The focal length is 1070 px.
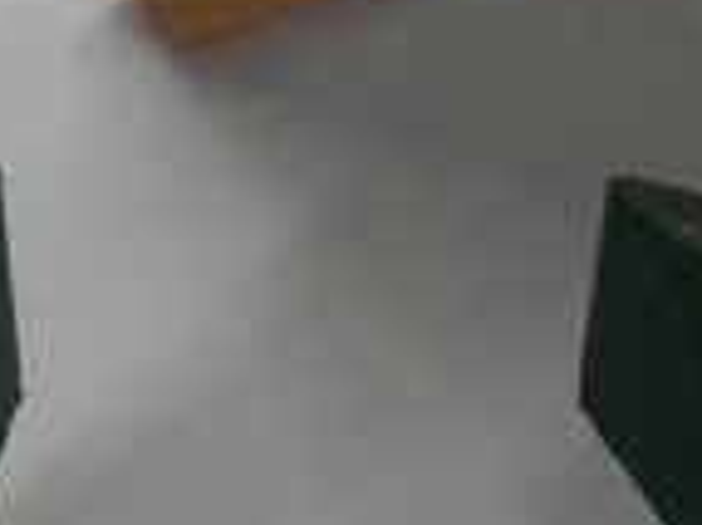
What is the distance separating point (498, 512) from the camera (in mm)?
140

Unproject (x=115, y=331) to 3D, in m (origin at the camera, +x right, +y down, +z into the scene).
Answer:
(-0.032, 0.009, 0.140)

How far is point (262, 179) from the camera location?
0.160 metres

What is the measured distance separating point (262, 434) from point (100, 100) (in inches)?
2.33

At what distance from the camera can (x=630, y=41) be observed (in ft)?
0.635

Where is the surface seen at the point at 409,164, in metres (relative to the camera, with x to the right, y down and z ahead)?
(0.009, -0.015, 0.168)

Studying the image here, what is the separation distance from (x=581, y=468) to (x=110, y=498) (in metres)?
0.063

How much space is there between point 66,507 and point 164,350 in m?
0.025

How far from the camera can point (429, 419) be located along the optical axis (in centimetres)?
14.4

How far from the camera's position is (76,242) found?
146 millimetres

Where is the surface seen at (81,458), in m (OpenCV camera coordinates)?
(-0.034, 0.025, 0.130)

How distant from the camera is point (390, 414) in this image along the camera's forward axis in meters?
0.144

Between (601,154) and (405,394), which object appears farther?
(601,154)

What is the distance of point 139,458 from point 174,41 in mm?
71

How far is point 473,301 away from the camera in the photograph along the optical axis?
6.16 inches

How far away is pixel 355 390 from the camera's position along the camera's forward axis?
5.68 inches

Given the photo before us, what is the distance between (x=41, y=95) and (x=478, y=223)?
6.9cm

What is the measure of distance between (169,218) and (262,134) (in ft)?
0.071

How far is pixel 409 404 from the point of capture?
5.71 inches
